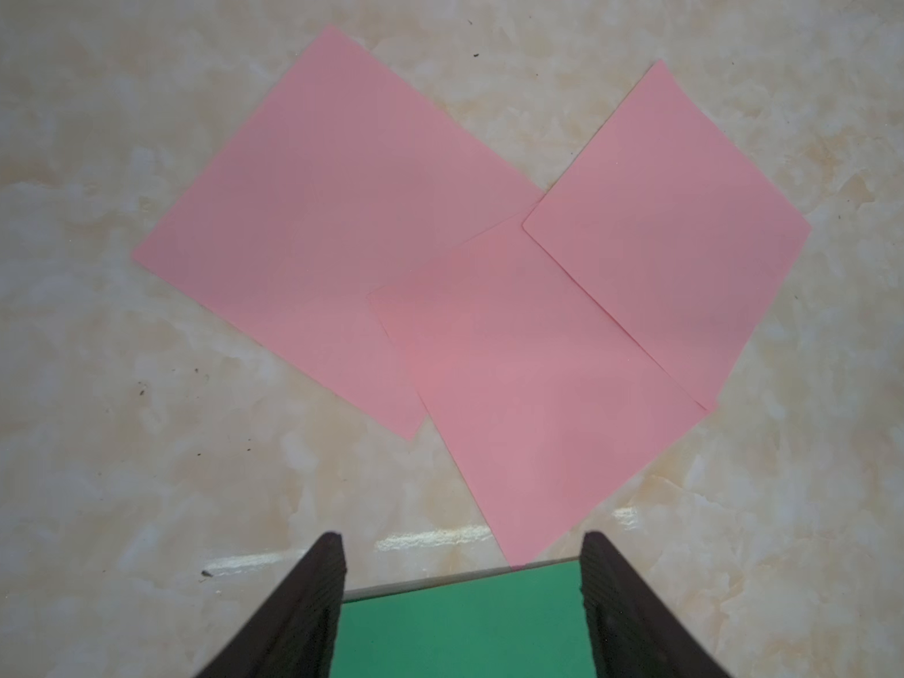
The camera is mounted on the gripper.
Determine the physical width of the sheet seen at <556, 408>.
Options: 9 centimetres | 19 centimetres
19 centimetres

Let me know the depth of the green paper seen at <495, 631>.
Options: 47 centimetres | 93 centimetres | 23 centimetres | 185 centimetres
23 centimetres

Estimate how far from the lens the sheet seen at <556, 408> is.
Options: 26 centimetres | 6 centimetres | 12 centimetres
26 centimetres

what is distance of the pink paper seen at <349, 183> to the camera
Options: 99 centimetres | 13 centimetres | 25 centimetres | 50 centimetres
25 centimetres

